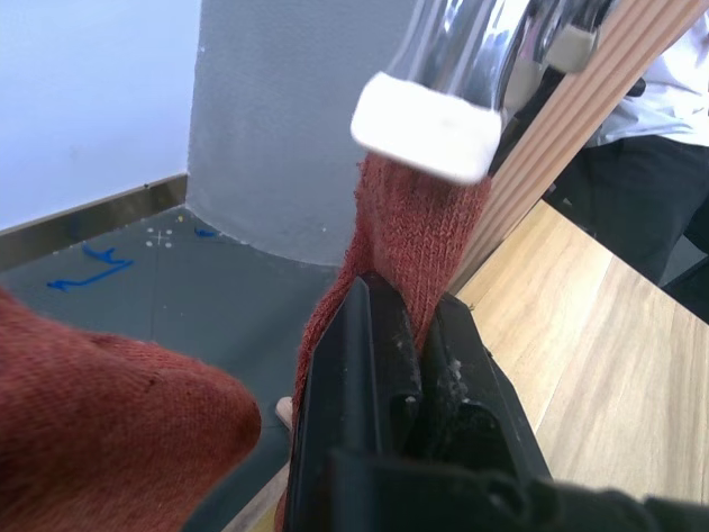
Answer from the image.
Point x=670, y=224 has a depth from the camera of 895 mm.
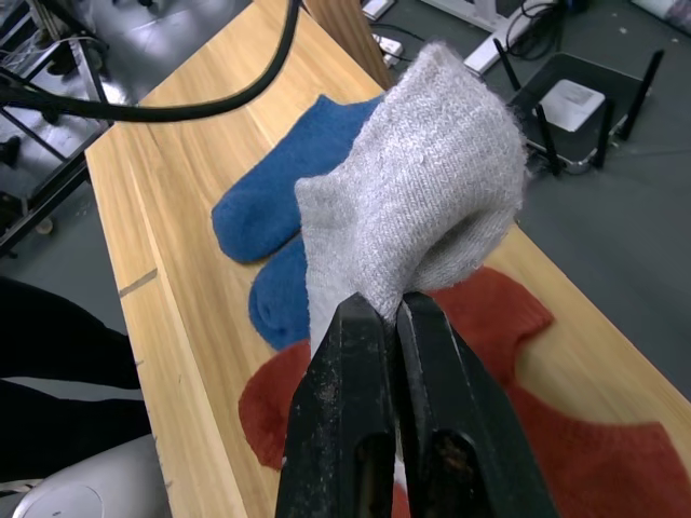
Point x=590, y=167 has a depth from the camera of 890 mm.
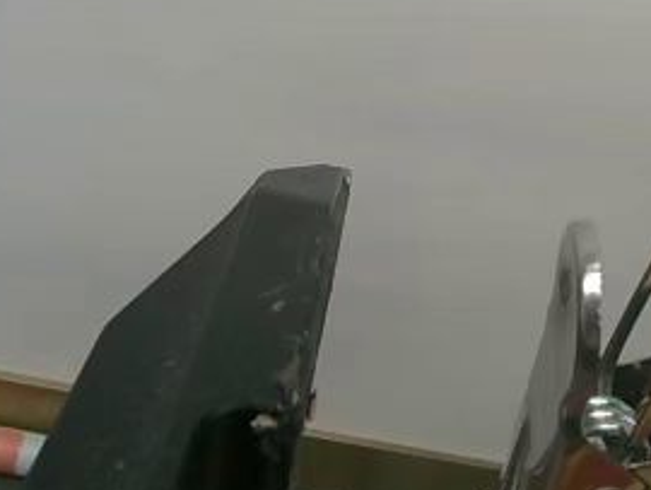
Point x=213, y=479 has a depth from the camera of 69 mm.
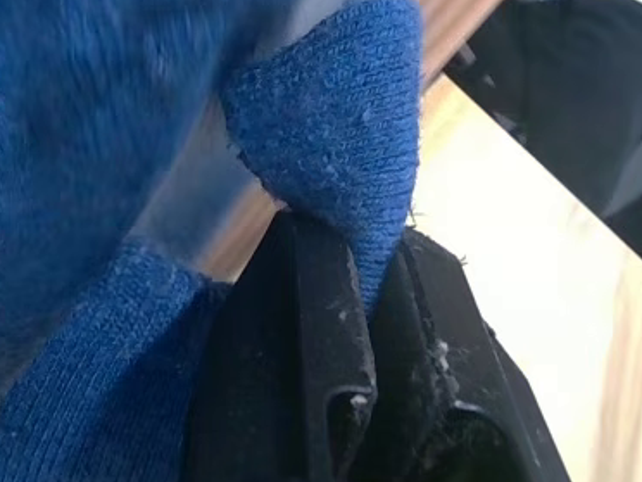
Point x=332, y=322 has a depth from the camera of 67 mm.
